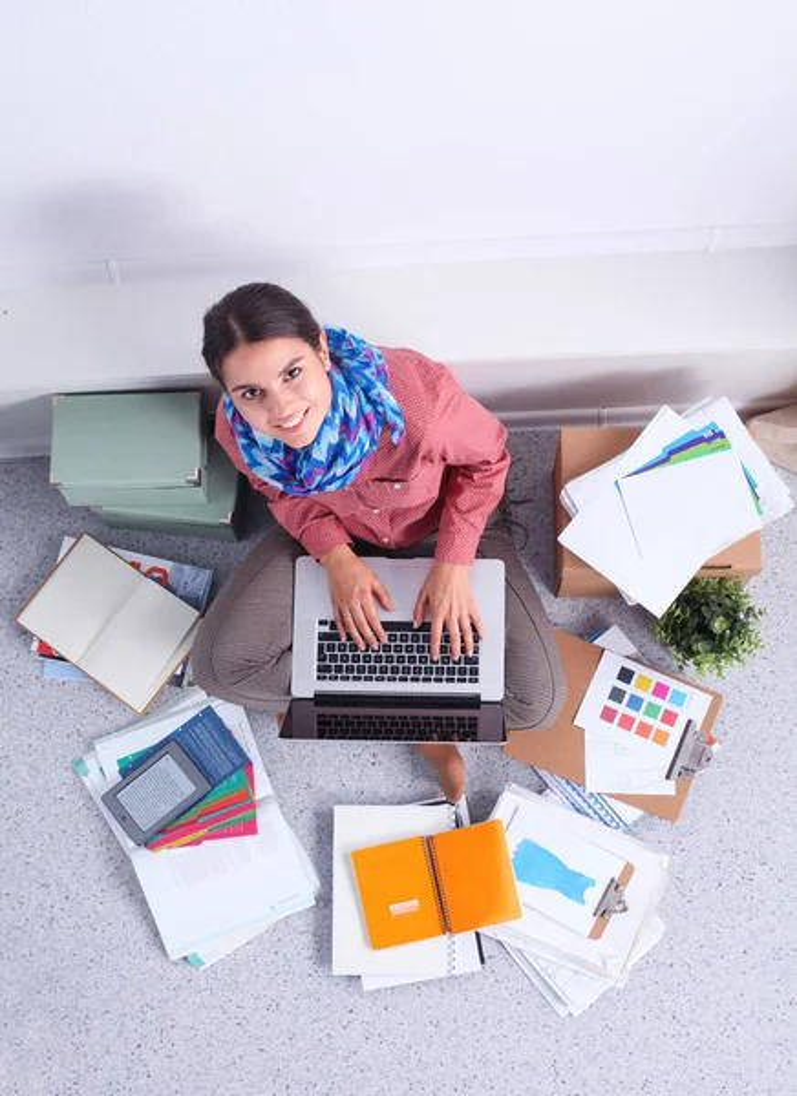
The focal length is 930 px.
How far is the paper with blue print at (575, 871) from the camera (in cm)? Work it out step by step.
Edges: (507, 837), (627, 902)
True size ≈ 23.1 cm
Apparent size = √((627 − 507)² + (902 − 837)²) = 136 px
Depth = focal length × true size / apparent size = 930 × 23.1 / 136 = 158.0 cm
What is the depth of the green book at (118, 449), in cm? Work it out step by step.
Edges: (50, 449), (205, 449)
True size ≈ 23.8 cm
Apparent size = 205 − 50 = 155 px
Depth = focal length × true size / apparent size = 930 × 23.8 / 155 = 142.8 cm
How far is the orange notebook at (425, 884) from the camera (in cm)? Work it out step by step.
Edges: (359, 902), (512, 869)
True size ≈ 26.2 cm
Apparent size = √((512 − 359)² + (902 − 869)²) = 157 px
Depth = focal length × true size / apparent size = 930 × 26.2 / 157 = 155.2 cm
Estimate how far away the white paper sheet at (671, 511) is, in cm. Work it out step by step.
Edges: (593, 572), (730, 447)
True size ≈ 27.5 cm
Apparent size = √((730 − 593)² + (572 − 447)²) = 185 px
Depth = focal length × true size / apparent size = 930 × 27.5 / 185 = 138.2 cm
